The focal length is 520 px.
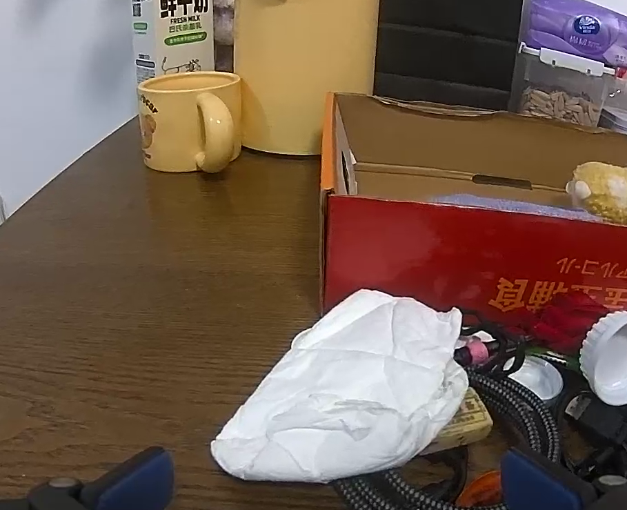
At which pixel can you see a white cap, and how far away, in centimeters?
(624, 357), 19.0 centimeters

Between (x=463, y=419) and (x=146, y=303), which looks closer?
(x=463, y=419)

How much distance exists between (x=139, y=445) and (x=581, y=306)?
8.24 inches

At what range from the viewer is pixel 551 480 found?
10.0cm

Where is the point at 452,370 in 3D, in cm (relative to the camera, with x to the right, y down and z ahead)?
(5.4, 4.5, 19.2)

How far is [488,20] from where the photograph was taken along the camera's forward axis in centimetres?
52.8

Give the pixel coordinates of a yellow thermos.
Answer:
[303,20]

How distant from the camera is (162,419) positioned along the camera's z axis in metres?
0.204

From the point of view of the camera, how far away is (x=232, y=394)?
0.720 ft

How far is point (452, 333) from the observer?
0.209m

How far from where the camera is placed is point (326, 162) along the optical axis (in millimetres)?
263

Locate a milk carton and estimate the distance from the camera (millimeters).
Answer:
(171, 12), 496 millimeters

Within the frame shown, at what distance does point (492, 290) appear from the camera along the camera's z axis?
0.247 meters

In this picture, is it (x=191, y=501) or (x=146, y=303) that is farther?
(x=146, y=303)

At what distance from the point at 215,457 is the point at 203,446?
0.018 metres

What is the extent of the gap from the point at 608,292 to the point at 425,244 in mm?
108

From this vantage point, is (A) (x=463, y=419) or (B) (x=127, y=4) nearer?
(A) (x=463, y=419)

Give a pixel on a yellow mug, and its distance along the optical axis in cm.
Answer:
(190, 129), 42.6 cm

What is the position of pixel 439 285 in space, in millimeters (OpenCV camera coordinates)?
(62, 14, 247)

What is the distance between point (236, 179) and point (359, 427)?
0.306 meters

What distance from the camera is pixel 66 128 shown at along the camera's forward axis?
75.8 cm

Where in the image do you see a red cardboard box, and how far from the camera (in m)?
(550,277), 0.241 m
